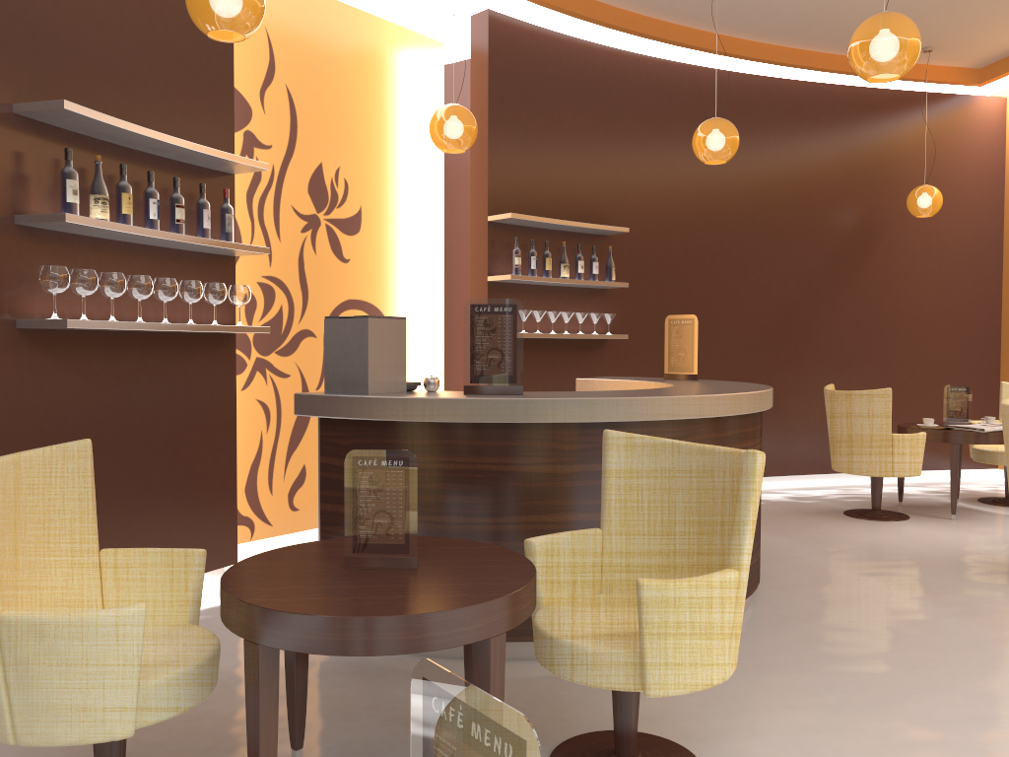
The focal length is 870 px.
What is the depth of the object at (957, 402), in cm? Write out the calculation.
Endpoints: (957, 386), (957, 424)
Real size ≈ 30.6 cm
Size in pixels = 424 - 386 = 38 px
Depth = focal length × real size / size in pixels = 870 × 30.6 / 38 = 700.6 cm
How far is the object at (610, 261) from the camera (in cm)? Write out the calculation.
Endpoints: (610, 246), (610, 281)
Real size ≈ 28.9 cm
Size in pixels = 281 - 246 = 35 px
Depth = focal length × real size / size in pixels = 870 × 28.9 / 35 = 718.4 cm
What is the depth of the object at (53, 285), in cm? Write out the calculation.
Endpoints: (54, 265), (54, 319)
Real size ≈ 22.1 cm
Size in pixels = 319 - 265 = 54 px
Depth = focal length × real size / size in pixels = 870 × 22.1 / 54 = 356.1 cm
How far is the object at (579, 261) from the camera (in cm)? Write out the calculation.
Endpoints: (579, 244), (578, 280)
Real size ≈ 28.1 cm
Size in pixels = √((579 - 578)² + (280 - 244)²) = 36 px
Depth = focal length × real size / size in pixels = 870 × 28.1 / 36 = 679.1 cm
